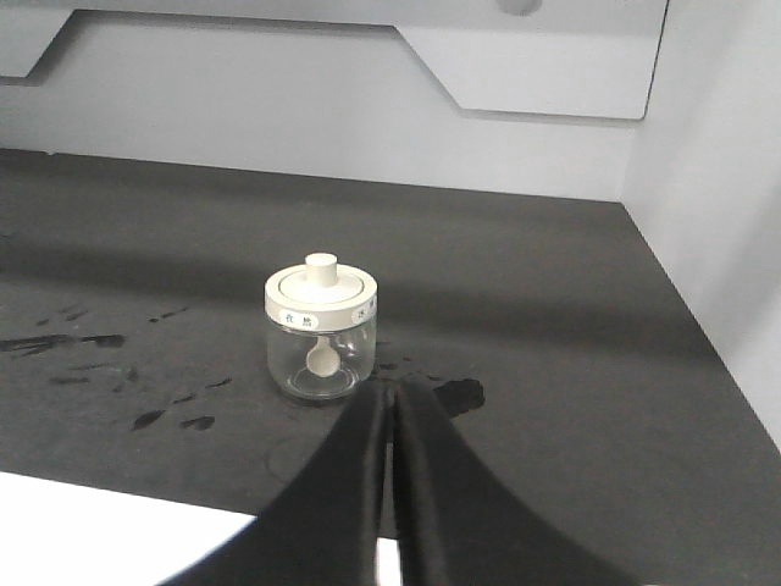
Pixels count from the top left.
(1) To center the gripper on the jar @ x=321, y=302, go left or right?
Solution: left
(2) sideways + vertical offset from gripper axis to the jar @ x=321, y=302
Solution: Shift 4.4 centimeters to the left and 9.3 centimeters down.
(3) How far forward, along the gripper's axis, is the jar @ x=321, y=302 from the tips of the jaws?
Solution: Roughly 27.4 centimeters ahead of the tips.
